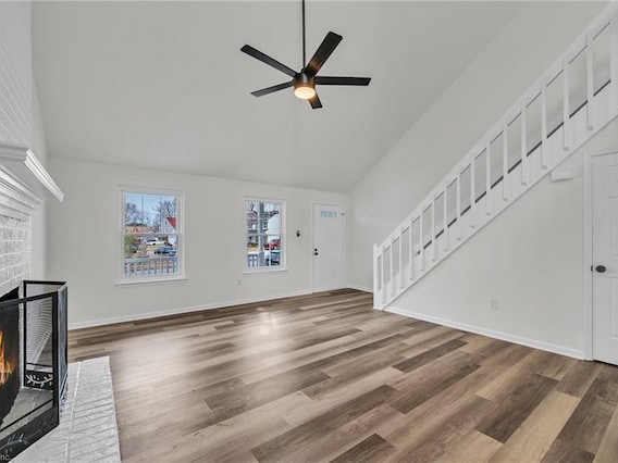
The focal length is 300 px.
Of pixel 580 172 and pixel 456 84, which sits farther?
pixel 456 84

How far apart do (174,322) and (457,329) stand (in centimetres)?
397

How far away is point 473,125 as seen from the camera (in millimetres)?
4917

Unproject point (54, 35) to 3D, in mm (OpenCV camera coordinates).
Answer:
(-2354, -1826, 2903)

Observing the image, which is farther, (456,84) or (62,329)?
(456,84)

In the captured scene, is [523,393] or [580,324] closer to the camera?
[523,393]

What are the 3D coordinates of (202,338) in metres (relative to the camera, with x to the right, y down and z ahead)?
(-1.29, 1.31, 3.74)

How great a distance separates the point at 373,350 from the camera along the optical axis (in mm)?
3293

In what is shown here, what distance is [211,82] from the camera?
3750 millimetres

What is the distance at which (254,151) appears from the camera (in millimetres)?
5089

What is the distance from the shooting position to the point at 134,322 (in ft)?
14.8

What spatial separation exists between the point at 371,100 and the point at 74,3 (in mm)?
3765

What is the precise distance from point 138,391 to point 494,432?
2.67m

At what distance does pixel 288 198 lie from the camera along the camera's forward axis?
249 inches

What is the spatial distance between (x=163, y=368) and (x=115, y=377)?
0.38m

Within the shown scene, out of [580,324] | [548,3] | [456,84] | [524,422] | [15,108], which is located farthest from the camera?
[456,84]

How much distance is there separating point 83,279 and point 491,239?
5474mm

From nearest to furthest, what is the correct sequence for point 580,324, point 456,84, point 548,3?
1. point 580,324
2. point 548,3
3. point 456,84

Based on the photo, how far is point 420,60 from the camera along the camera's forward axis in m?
4.57

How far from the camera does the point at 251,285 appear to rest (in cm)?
576

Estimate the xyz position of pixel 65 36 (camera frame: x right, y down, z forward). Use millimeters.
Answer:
(-2275, -1833, 2927)

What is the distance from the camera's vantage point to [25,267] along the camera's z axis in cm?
256

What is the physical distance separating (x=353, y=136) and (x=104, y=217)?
420 cm
